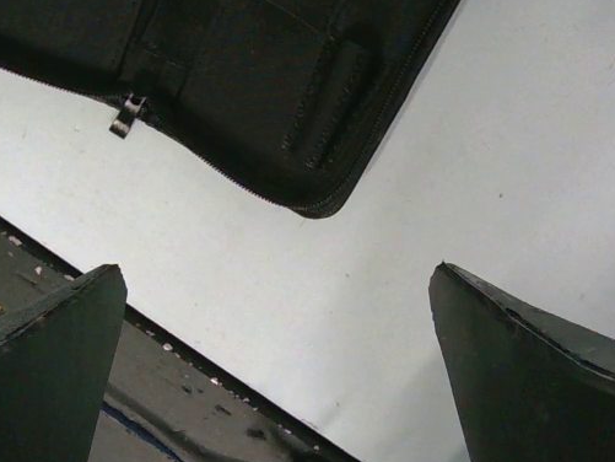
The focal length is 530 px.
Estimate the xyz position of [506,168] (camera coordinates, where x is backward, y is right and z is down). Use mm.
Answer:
(-242, 89, -28)

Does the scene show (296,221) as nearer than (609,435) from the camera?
No

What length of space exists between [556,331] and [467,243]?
0.527 feet

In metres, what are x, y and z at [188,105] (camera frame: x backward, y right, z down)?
(-0.243, -0.056, -0.059)

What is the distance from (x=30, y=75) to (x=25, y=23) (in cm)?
2.3

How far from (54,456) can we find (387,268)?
186 millimetres

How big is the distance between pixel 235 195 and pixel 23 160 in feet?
0.382

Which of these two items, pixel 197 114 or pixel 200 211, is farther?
pixel 200 211

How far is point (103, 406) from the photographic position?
306 millimetres

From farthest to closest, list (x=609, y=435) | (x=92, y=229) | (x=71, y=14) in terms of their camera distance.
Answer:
(x=92, y=229), (x=71, y=14), (x=609, y=435)

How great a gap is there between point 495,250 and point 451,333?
0.130m

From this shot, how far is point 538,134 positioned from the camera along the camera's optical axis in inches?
9.29

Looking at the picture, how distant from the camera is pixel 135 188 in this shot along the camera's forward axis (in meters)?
0.267

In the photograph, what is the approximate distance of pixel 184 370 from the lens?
295 millimetres

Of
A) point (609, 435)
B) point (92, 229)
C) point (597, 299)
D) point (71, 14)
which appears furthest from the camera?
point (92, 229)

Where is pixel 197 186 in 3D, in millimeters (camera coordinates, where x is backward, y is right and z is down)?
(-263, -56, -23)

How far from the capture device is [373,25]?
0.711 ft

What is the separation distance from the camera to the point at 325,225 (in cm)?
26.1

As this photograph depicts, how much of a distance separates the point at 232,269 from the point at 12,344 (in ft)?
0.619

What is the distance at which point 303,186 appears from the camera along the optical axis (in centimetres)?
23.8

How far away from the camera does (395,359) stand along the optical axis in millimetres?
278

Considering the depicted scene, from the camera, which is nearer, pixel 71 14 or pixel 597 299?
pixel 71 14

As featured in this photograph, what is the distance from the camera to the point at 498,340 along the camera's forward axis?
0.107 metres
